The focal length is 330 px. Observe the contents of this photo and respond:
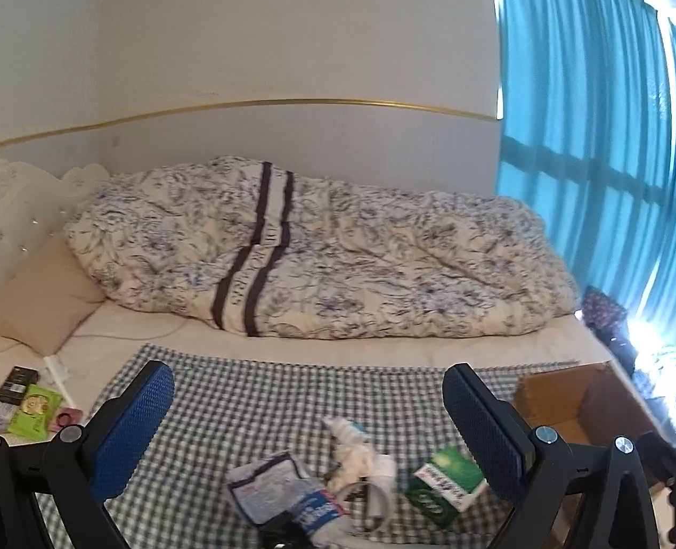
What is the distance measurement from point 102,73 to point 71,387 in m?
1.69

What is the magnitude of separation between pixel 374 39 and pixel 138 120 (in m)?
1.21

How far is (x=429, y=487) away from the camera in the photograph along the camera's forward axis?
1.183 feet

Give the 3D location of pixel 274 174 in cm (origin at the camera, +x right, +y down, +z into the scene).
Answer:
(-22.2, -35.6, 112.1)

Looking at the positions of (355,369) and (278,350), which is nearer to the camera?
(355,369)

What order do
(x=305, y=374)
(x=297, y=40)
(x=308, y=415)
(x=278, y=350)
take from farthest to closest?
(x=297, y=40), (x=278, y=350), (x=305, y=374), (x=308, y=415)

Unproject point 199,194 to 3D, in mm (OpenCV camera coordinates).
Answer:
(-458, -268, 1003)

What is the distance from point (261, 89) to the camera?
128.0 centimetres

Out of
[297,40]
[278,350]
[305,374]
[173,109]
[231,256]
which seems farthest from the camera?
[173,109]

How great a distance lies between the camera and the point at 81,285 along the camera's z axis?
0.78 metres

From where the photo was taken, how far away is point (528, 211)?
41.89 inches

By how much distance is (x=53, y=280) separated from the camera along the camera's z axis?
71.9cm

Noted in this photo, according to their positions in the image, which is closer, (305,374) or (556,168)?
(305,374)

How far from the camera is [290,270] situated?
925 millimetres

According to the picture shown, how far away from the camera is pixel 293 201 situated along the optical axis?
112.5 centimetres

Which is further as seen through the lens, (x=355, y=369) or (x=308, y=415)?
(x=355, y=369)

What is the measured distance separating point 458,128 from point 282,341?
1198 millimetres

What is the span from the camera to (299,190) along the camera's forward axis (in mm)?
1158

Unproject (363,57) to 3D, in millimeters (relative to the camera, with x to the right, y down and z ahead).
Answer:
(133, -945, 1208)

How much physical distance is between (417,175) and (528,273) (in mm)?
746

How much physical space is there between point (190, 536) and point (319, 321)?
0.55 meters

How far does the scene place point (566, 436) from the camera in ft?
1.52

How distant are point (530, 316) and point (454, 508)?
0.58 metres
